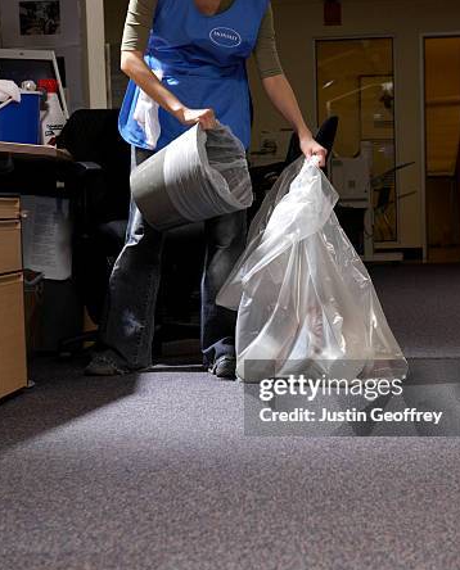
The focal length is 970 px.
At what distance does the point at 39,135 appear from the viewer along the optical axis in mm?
2770

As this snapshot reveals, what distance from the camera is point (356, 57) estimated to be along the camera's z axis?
27.0 ft

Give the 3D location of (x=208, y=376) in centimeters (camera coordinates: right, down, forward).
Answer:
(-6, 24, 256)

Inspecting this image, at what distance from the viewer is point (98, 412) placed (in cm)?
214

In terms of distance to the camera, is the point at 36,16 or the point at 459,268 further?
the point at 459,268

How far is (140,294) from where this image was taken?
256cm

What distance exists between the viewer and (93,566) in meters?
1.21

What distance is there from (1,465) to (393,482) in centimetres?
69

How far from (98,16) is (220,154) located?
205 cm

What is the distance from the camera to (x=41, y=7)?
4.04 metres

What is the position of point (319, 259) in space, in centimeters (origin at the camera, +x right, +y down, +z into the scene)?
(20, -6, 218)

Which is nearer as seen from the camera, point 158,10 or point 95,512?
point 95,512

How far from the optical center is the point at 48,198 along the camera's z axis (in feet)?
10.1

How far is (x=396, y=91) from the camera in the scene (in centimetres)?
817

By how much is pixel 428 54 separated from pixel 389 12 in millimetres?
2476

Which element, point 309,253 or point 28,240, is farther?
point 28,240

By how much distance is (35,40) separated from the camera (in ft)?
13.3

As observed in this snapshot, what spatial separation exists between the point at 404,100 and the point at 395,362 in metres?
6.29

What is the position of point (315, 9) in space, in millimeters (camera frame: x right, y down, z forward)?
(722, -2331, 8133)

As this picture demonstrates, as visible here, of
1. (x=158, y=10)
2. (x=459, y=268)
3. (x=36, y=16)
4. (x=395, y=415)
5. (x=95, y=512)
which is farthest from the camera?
(x=459, y=268)

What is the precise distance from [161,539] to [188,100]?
1401 millimetres

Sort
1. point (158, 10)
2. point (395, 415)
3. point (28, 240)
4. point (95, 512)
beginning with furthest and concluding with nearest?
point (28, 240) > point (158, 10) > point (395, 415) > point (95, 512)

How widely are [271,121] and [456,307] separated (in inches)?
164
